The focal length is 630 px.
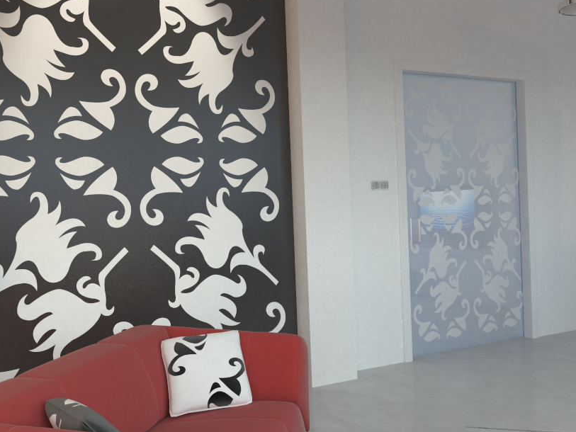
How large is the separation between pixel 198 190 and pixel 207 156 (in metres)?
0.26

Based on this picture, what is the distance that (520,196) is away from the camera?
6.03 m

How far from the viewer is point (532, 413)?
12.7 ft

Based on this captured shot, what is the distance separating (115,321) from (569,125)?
474 cm

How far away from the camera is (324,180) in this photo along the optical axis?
4.72 meters

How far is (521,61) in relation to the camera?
593cm

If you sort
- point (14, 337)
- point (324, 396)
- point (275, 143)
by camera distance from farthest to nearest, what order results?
point (275, 143), point (324, 396), point (14, 337)

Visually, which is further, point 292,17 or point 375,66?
point 375,66

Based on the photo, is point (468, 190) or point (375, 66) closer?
point (375, 66)

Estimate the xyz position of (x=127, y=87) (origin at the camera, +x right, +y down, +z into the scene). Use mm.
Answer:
(-1077, -866, 4262)

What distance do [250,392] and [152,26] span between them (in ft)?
8.57

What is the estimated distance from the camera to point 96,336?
4.16 m

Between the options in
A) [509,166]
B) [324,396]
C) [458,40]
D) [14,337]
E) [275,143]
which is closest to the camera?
[14,337]

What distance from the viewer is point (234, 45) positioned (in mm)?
4612

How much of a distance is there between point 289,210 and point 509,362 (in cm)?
222

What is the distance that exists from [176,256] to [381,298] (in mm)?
1787

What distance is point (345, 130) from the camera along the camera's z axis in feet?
15.8

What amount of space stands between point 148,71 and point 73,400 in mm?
2686

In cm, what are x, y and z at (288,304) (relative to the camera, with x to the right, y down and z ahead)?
(0, 68, 480)

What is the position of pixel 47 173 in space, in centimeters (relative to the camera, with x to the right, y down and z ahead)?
(-153, -27, 403)

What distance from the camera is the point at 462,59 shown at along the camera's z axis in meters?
5.60

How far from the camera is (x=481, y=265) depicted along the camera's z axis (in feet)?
19.1
